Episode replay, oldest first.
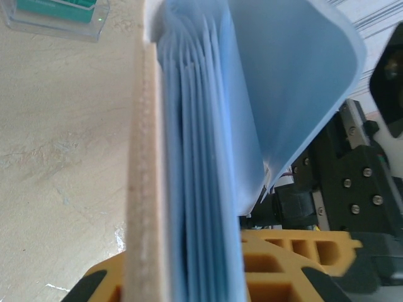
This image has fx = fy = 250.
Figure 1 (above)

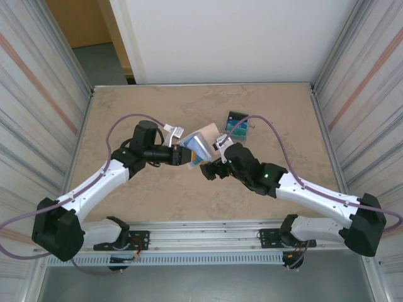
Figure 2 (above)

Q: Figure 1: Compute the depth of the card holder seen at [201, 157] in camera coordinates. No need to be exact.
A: Approximately 56 mm.
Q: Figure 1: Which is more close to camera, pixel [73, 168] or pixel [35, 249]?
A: Pixel [35, 249].
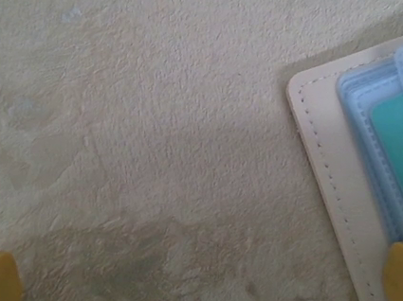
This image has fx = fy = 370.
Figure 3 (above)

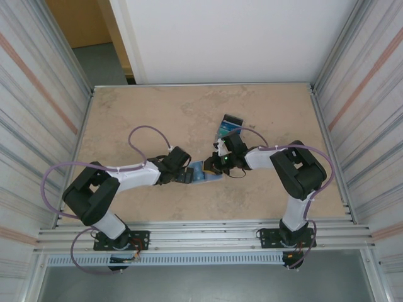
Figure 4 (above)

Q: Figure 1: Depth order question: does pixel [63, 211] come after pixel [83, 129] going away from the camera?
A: Nope.
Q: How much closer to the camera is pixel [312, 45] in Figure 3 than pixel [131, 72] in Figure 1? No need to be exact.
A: 275 mm.
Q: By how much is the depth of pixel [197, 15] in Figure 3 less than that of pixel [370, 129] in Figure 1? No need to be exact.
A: 52 mm.
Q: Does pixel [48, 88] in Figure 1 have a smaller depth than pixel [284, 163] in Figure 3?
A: Nope.
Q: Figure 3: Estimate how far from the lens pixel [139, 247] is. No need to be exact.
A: Approximately 100 mm.
